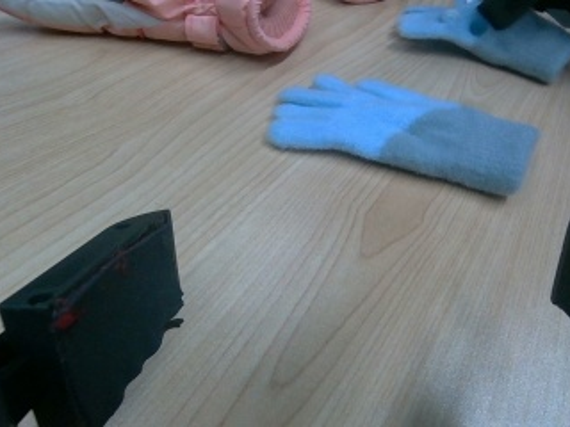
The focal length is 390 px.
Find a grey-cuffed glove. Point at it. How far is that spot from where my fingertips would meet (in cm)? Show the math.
Where the fingertips would meet: at (362, 239), depth ≈ 11.4 cm
Grey-cuffed glove: at (407, 134), depth ≈ 19.1 cm
Ahead = object depth − fingertip depth = 19.1 − 11.4 = 7.7 cm
Right of the fingertips ≈ 2.9 cm
Down from the fingertips ≈ -4.7 cm
Distance = √(ahead² + right² + down²) = √(7.7² + 2.9² + (-4.7)²) = 9.5 cm
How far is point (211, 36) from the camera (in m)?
0.247
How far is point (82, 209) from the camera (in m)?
0.158
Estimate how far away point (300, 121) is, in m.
0.200
